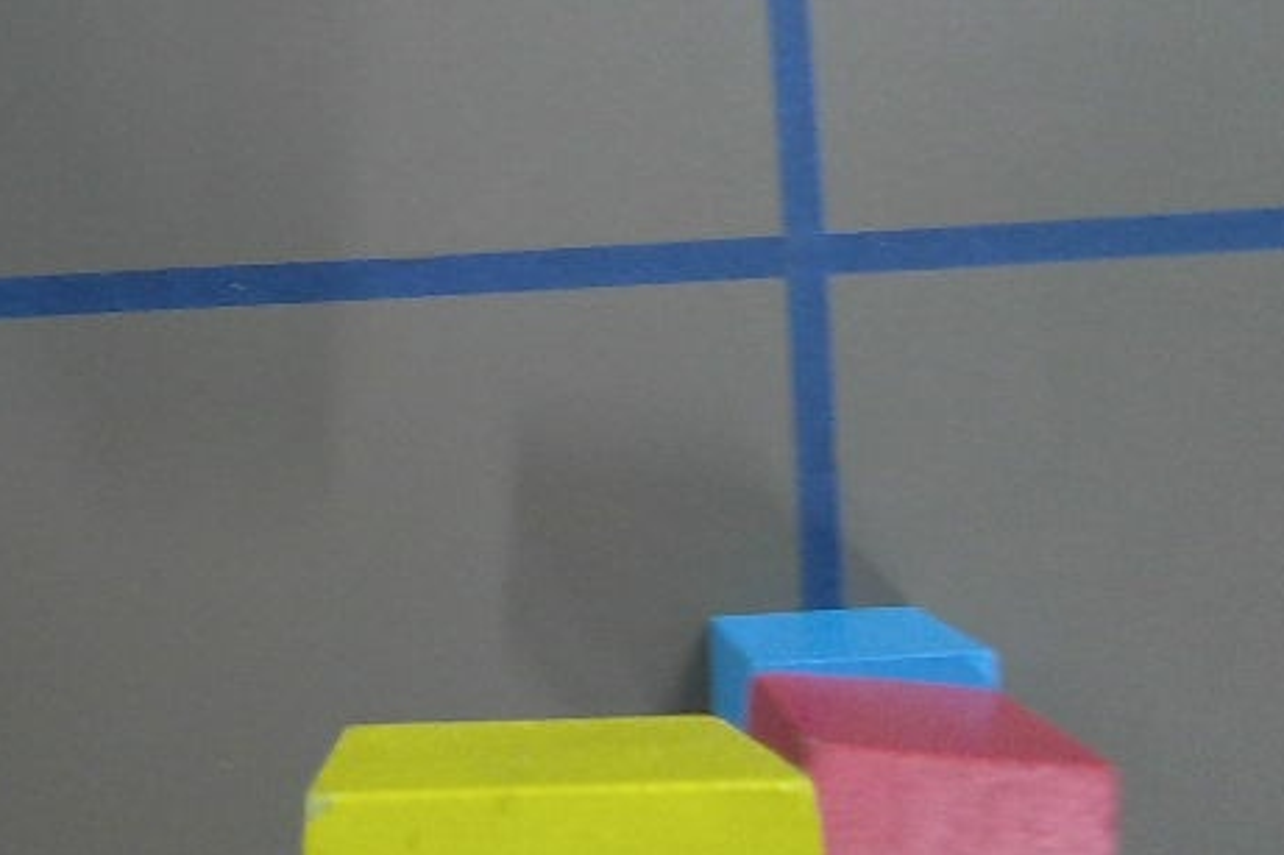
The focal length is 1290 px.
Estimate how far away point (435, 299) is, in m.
0.312
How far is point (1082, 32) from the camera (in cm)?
31.3
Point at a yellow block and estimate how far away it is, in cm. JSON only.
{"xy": [619, 811], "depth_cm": 13.7}
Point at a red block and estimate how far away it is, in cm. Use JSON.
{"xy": [962, 806], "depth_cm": 21.3}
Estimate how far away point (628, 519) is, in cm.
30.7
